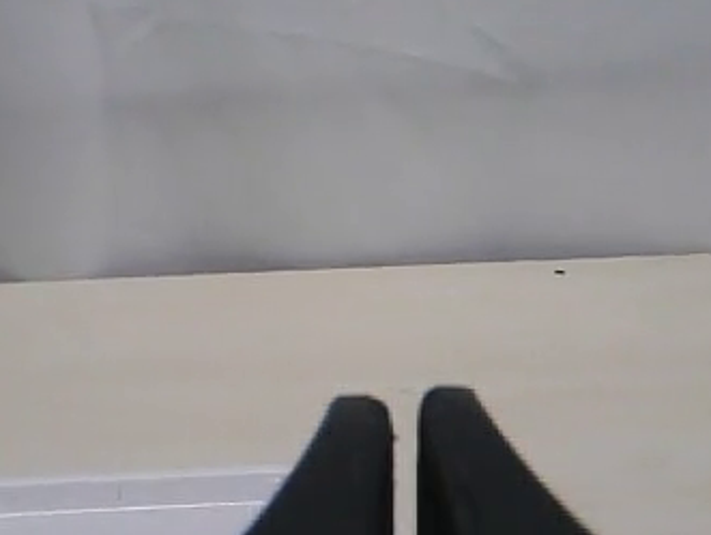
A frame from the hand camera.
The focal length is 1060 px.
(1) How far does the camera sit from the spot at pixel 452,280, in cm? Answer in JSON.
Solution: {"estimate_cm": 70.1}
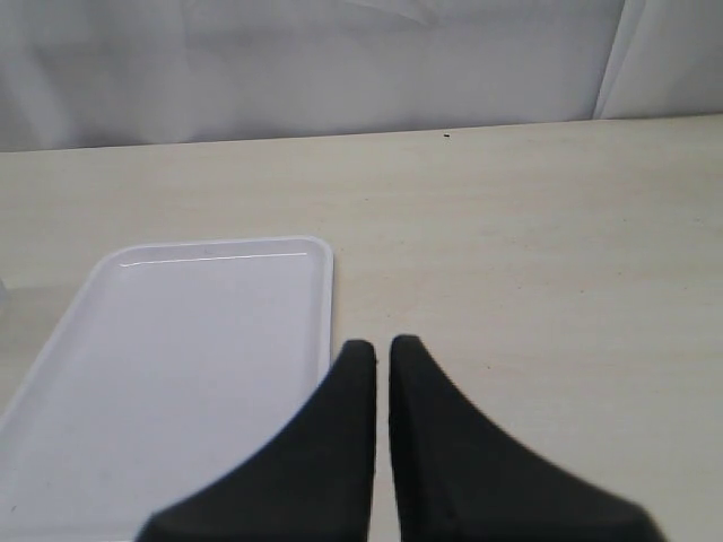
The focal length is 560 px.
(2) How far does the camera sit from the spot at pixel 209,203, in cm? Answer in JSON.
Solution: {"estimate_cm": 56.3}
